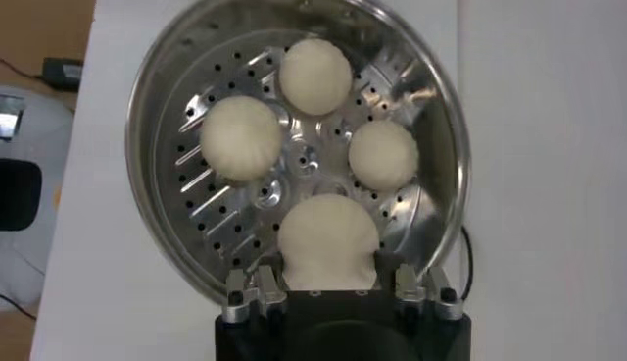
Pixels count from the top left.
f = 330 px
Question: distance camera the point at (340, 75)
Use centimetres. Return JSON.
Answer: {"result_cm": 31.2}

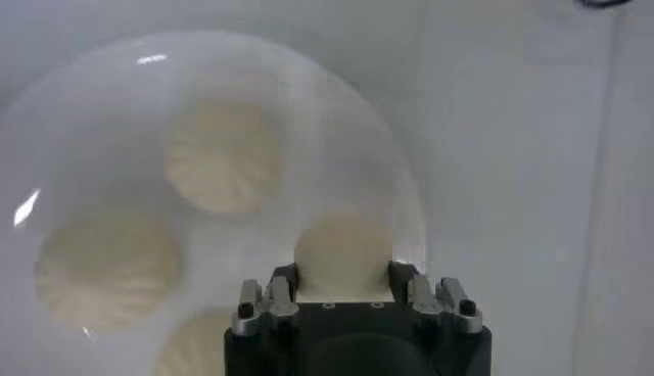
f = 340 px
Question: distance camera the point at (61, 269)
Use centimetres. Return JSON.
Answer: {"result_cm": 22.0}

